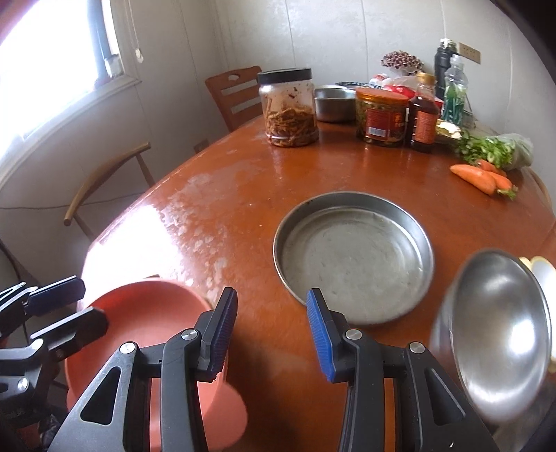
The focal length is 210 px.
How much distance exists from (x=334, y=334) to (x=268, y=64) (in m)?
1.353

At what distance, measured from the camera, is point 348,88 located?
0.445 meters

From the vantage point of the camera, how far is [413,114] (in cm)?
26.9

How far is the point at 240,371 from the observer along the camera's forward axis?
0.423 ft

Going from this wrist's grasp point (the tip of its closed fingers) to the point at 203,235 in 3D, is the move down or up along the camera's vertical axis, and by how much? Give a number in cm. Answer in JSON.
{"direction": "up", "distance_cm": 3.9}

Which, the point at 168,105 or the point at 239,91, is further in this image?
the point at 239,91

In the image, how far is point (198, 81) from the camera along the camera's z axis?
93.9cm

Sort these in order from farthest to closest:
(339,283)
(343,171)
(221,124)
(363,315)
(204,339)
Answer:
(221,124), (343,171), (339,283), (363,315), (204,339)

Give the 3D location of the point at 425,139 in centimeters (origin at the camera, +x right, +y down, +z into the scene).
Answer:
(27.0, -17.4, 28.2)

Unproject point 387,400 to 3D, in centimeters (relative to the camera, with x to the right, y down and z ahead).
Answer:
(7.6, 10.8, 9.7)

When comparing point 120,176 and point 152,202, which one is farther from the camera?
point 120,176

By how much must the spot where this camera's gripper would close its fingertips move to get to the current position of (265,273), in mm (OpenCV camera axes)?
(-8, -5, 55)

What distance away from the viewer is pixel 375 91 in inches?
11.33

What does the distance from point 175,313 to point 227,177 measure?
8.61 inches

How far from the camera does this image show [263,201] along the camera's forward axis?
253 mm

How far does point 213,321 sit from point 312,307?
0.161ft

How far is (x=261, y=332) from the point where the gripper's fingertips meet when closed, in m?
0.040

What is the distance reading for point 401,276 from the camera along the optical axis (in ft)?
0.513

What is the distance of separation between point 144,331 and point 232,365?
0.275ft

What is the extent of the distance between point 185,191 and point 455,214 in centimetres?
37.6

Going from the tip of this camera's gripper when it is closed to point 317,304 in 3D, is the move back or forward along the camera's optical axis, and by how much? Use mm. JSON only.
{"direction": "back", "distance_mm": 28}

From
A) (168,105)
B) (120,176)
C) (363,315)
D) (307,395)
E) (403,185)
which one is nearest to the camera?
(307,395)

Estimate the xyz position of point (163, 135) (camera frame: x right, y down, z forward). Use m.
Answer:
(-0.568, -0.526, 0.906)

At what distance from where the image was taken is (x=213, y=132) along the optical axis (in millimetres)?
1194

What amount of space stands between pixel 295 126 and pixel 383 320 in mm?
314

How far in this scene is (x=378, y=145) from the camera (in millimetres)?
322

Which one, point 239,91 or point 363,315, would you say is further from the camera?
point 239,91
